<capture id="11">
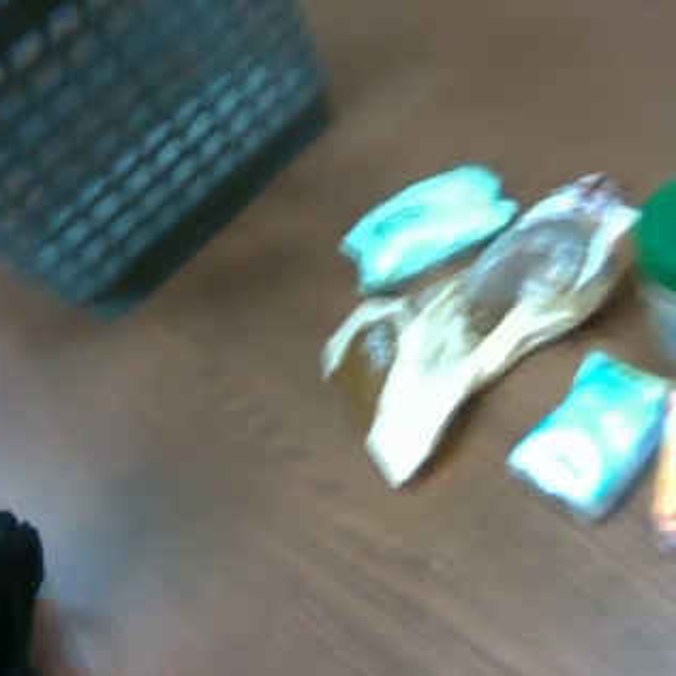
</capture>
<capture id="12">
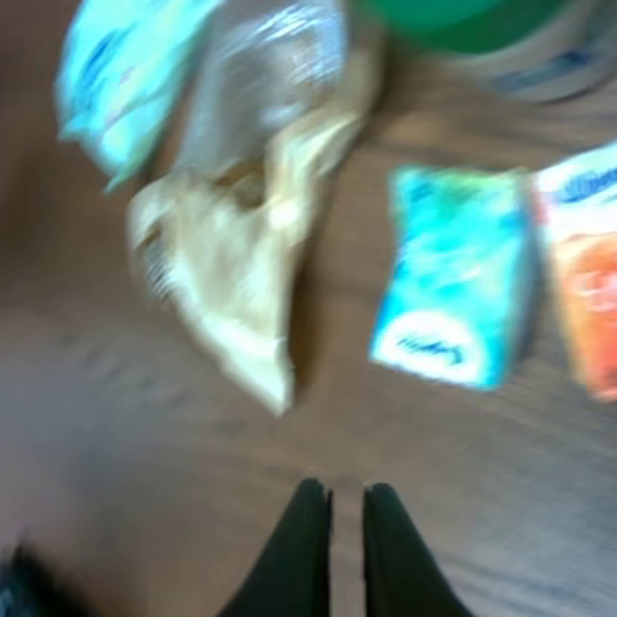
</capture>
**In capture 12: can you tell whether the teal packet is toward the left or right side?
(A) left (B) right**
B

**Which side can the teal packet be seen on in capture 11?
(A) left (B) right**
B

